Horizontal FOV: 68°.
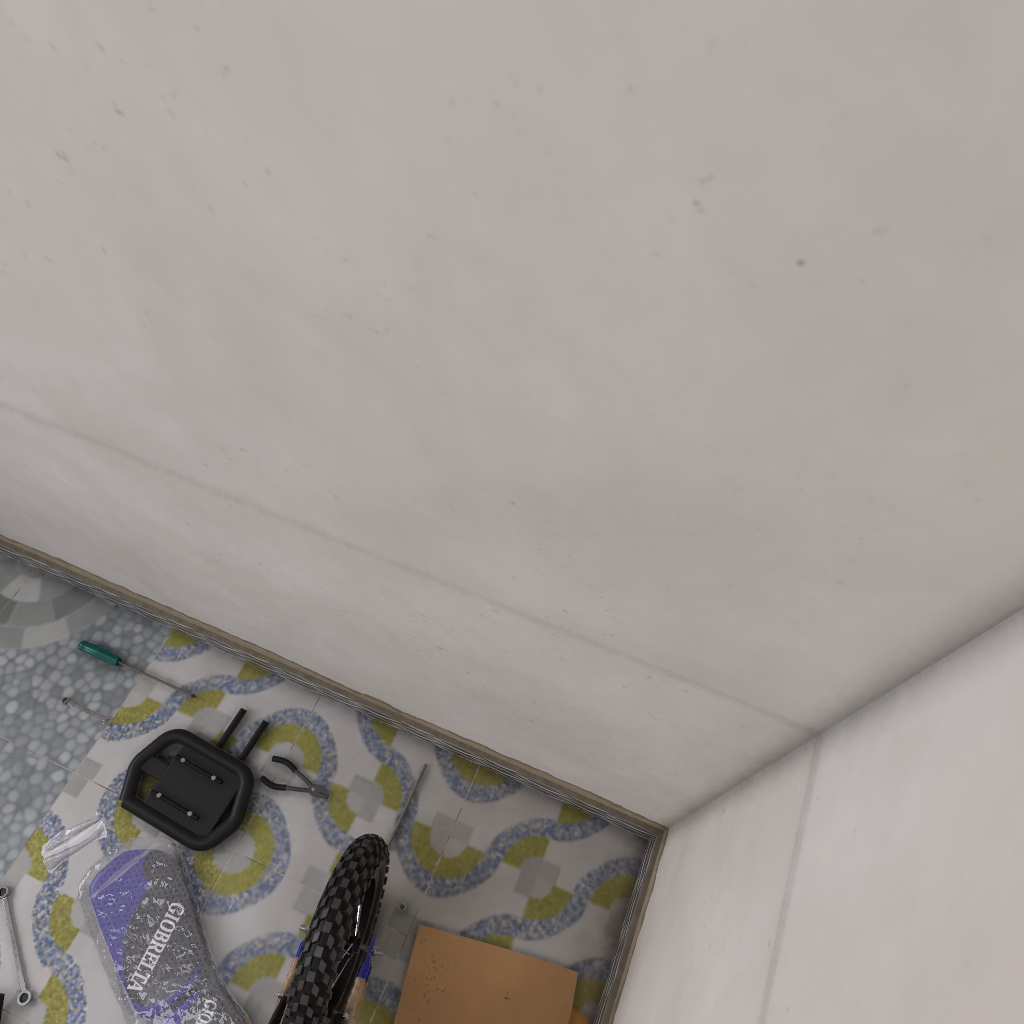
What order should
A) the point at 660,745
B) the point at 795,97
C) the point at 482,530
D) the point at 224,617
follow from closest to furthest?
the point at 795,97, the point at 482,530, the point at 660,745, the point at 224,617

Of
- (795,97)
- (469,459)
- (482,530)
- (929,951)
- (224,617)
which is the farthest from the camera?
(224,617)

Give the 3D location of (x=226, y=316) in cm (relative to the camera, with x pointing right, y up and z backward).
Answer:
(-23.7, 16.2, -62.5)

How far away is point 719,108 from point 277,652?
1.485 m

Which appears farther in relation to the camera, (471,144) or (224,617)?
(224,617)

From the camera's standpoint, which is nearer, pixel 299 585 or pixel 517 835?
pixel 299 585

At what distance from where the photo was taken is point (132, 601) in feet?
5.697

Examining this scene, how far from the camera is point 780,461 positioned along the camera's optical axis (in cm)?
50.2

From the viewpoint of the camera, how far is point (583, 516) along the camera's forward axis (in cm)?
66.0

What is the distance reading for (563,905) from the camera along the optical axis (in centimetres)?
154.5

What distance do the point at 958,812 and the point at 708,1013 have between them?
506 millimetres

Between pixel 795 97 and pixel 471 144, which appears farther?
pixel 471 144

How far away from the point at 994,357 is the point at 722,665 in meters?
0.480

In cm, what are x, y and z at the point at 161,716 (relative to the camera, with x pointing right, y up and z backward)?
(-79.1, -46.1, -170.3)

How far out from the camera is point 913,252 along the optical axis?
35.1cm

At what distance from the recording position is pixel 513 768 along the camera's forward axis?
158.4 centimetres

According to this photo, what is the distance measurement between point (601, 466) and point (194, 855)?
142.9 cm

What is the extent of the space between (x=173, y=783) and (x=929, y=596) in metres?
1.559

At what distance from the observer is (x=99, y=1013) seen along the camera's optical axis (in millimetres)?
1424

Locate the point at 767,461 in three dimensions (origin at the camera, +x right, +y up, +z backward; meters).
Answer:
(0.172, 0.034, -0.507)

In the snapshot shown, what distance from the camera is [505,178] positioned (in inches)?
16.00

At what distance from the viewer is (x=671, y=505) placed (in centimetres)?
59.3

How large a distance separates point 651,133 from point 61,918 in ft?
5.872
